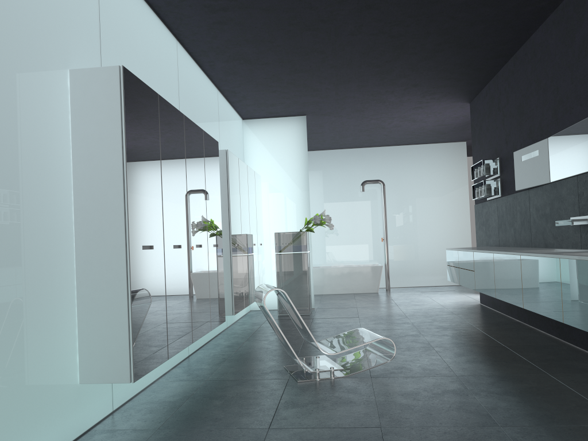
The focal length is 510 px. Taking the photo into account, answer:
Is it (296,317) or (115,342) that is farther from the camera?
(296,317)

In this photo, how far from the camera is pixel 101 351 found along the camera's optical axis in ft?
11.6

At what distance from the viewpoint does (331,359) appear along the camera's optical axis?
5136 millimetres

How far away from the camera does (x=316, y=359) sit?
519cm

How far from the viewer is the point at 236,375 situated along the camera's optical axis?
5.02 meters

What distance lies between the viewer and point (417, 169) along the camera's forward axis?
44.3 feet

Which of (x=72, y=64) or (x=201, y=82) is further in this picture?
(x=201, y=82)

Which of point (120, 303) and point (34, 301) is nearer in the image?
point (34, 301)

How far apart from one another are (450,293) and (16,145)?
10.3m

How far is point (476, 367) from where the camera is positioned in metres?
4.93

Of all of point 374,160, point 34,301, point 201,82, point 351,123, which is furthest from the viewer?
point 374,160

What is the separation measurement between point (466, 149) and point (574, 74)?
8.19 m

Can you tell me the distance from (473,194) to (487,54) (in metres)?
2.49

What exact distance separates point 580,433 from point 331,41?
5.02m

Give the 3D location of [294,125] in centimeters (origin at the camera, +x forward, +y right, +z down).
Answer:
(997, 1, -208)

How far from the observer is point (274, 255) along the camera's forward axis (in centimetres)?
996

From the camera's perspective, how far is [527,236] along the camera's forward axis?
22.6 ft

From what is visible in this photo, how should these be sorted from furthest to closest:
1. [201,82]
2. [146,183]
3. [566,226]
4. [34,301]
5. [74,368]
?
[201,82] > [566,226] > [146,183] > [74,368] > [34,301]

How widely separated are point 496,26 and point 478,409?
462cm

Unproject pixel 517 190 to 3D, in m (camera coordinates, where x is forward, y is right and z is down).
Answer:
(6.90, 3.03, -0.56)

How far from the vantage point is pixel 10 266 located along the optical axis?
2874mm

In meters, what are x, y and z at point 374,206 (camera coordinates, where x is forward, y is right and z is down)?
(13.59, 2.15, -0.67)

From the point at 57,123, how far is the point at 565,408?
4.08m
